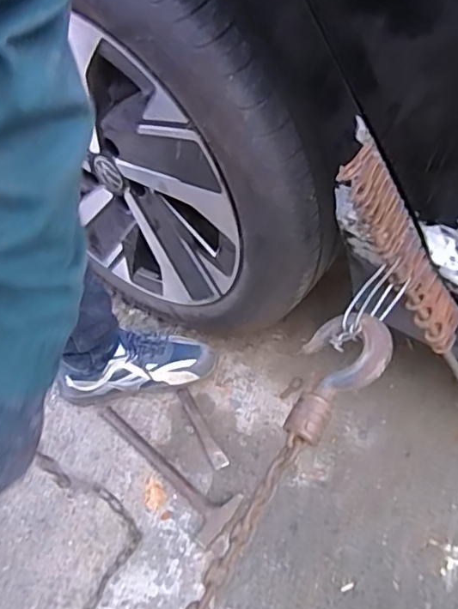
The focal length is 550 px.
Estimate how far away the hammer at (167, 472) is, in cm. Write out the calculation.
Opposite edges: (99, 414), (238, 508)
Physical span across the view ~ 27.1 cm
Apparent span = sqrt((238 - 99)**2 + (508 - 414)**2) = 168 px
Distance = focal length * physical span / apparent span = 550 * 27.1 / 168 = 88.7 cm
